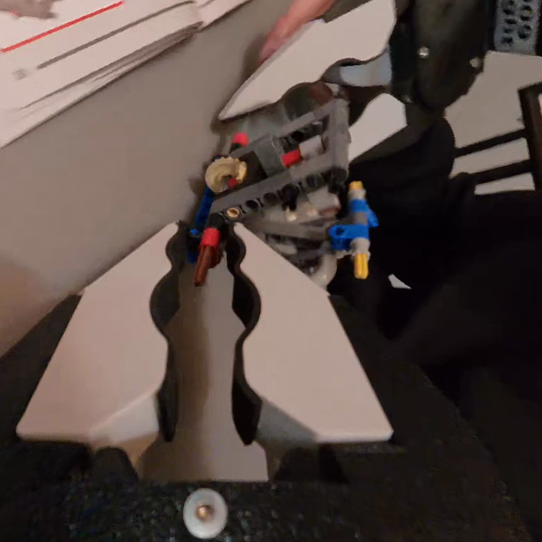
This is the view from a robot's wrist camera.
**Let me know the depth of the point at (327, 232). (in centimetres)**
The depth is 13.4 cm.

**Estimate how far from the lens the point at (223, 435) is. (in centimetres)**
It's about 16.6 cm away.

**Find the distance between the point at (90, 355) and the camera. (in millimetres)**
That's 73 mm.

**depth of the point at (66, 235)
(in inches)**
4.4 in from the camera.

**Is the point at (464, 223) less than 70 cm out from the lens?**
yes

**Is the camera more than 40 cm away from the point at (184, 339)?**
no

